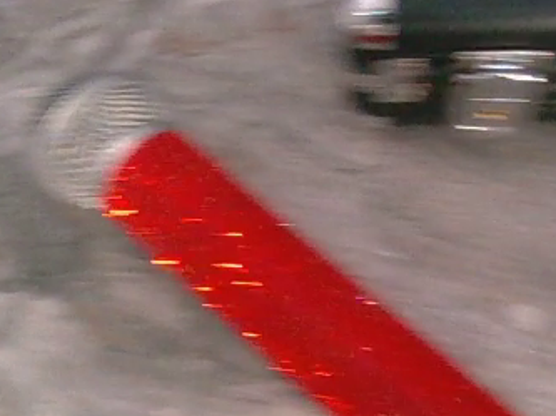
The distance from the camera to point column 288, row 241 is 8.3 in.
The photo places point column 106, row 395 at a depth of 9.1 in.
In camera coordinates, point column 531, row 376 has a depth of 8.4 in.
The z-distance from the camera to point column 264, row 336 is 8.0 in.
